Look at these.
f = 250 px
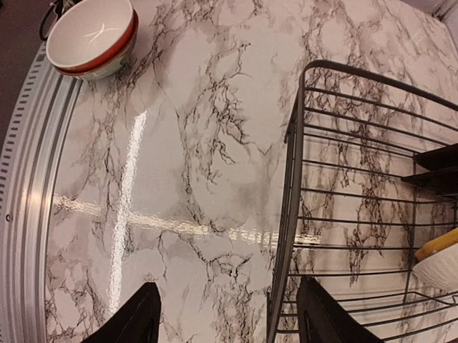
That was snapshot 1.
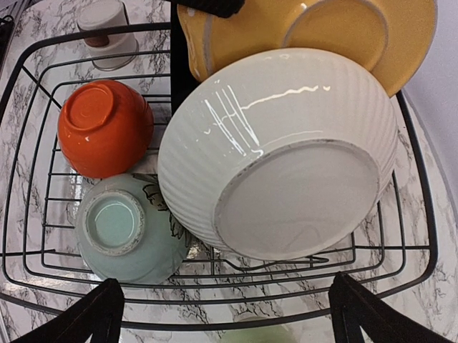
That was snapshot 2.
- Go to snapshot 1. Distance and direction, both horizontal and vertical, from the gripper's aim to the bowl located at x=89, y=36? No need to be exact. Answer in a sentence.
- For a straight-on approach to the bowl located at x=89, y=36, shift the end effector 175 mm to the left and 128 mm up.
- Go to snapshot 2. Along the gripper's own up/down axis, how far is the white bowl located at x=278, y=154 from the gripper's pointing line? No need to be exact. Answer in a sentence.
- In the gripper frame, the vertical correction needed to align with the white bowl located at x=278, y=154 is 40 mm up.
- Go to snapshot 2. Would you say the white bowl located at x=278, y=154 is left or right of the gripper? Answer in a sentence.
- For alignment with the white bowl located at x=278, y=154, the direction of travel is right.
